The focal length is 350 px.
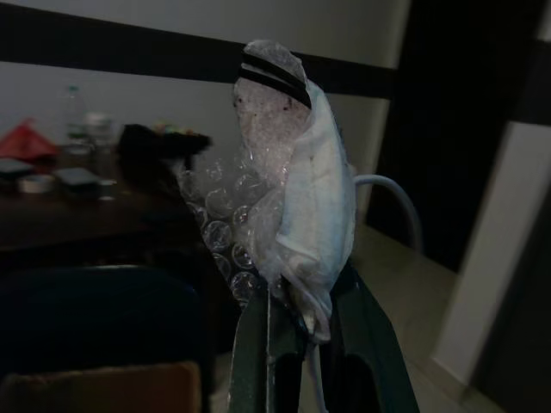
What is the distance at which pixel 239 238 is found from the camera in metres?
0.113

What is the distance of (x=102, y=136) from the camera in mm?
1122

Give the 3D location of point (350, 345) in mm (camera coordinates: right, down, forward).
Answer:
(15, 27, 66)

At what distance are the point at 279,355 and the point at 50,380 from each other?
706mm

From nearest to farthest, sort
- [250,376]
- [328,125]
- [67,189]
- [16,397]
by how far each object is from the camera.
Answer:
[250,376] < [328,125] < [16,397] < [67,189]

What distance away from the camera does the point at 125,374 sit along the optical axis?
2.056ft

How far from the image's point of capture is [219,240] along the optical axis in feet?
0.378

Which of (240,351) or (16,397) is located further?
(16,397)

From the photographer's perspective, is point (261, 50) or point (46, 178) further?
point (46, 178)

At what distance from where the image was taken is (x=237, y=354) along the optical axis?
6.8 centimetres

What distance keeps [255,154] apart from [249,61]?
0.105ft

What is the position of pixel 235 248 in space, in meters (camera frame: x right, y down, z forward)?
(-0.013, 0.014, 0.113)

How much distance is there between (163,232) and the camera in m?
0.917

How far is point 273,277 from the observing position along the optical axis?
2.90 inches

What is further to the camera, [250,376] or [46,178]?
[46,178]

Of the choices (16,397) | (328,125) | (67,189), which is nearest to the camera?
(328,125)

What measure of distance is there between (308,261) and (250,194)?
4.8 centimetres

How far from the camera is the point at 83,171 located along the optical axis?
1.125 m

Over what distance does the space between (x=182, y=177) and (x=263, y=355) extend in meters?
0.076

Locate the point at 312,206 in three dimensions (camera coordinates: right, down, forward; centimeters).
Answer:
(0.8, 0.1, 7.6)

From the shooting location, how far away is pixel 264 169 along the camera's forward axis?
0.106m
